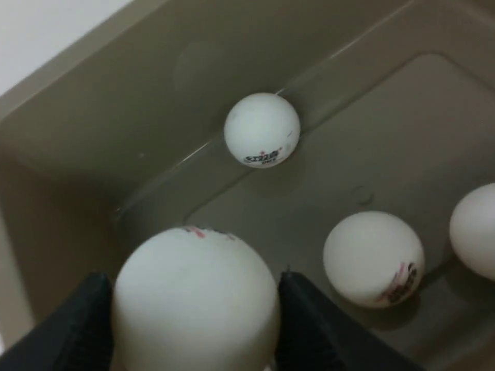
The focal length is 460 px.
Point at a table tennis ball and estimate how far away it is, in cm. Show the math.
Pixel: (195, 302)
Edge pixels: (113, 299), (278, 299)
Apparent size = 278 - 113 = 165 px
Real size ≈ 3.8 cm
Distance from the camera = focal length · real size / apparent size = 460 · 3.8 / 165 = 10.6 cm
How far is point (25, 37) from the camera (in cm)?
20.8
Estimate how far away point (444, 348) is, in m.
0.191
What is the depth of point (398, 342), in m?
0.197
